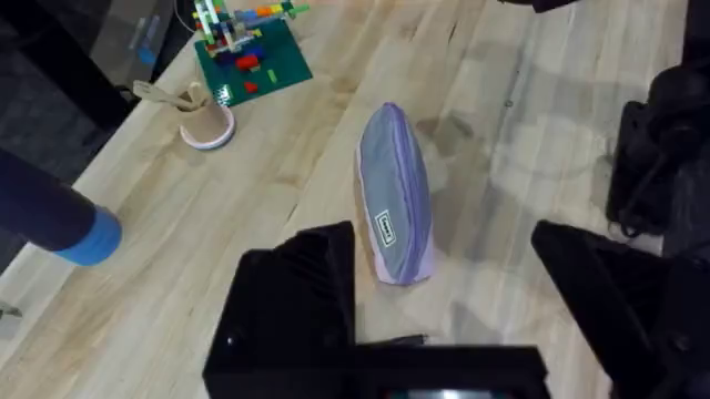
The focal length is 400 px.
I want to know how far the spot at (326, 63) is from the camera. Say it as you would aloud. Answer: twenty-six inches
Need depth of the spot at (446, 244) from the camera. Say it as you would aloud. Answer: twenty inches
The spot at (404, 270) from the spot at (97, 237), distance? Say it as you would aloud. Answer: fifteen inches
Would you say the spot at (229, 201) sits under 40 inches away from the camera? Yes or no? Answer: yes
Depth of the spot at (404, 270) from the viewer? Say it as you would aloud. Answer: eighteen inches
